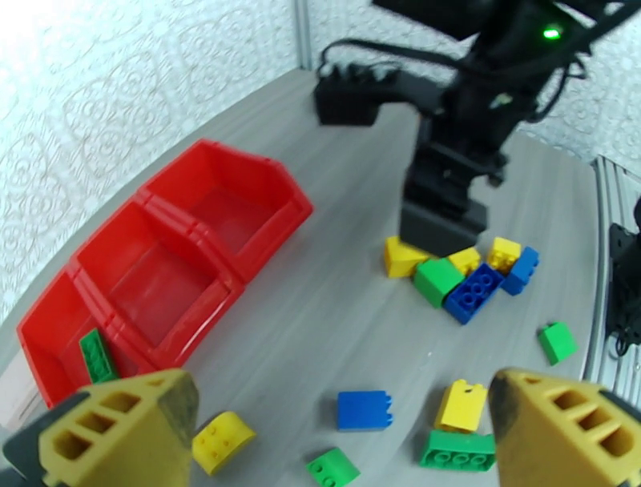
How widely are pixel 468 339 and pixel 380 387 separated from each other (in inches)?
3.91

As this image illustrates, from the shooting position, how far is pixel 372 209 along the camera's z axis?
1.368 ft

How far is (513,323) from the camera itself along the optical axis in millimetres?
305

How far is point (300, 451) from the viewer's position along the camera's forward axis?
240 mm

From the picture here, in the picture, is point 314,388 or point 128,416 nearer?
point 128,416

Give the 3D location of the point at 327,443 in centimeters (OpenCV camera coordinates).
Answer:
(-0.7, 17.9, 24.4)

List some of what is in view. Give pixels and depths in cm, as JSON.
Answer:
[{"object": "red containers", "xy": [220, 272], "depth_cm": 30.3}]

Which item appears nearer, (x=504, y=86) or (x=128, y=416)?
(x=128, y=416)

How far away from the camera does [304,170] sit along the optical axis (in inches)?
18.63

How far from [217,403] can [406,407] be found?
0.569 ft

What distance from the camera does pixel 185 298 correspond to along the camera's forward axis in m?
0.339

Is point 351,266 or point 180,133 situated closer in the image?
point 351,266

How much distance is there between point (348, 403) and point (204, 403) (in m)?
0.139

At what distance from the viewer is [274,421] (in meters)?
0.258

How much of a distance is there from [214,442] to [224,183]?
1.084 feet

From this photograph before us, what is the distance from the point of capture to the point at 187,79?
53.6 centimetres

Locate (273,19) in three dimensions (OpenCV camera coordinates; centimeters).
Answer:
(-14.2, -49.6, 64.4)

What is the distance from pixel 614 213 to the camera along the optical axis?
396mm
